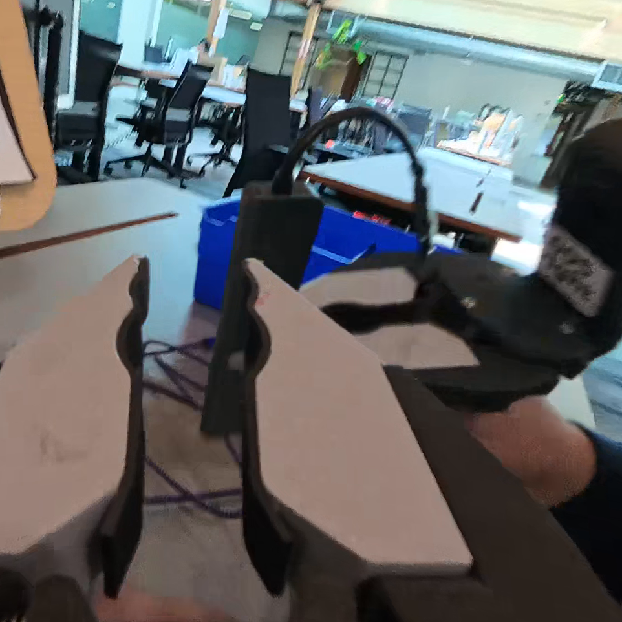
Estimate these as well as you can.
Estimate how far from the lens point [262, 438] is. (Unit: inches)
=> It's about 3.1 in away.
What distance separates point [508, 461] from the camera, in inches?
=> 12.0 in or so.
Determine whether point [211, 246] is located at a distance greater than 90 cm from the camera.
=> no
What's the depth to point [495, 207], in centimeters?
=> Somewhere near 232.9 cm.
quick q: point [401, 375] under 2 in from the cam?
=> no
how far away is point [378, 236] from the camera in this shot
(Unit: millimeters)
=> 663 mm.
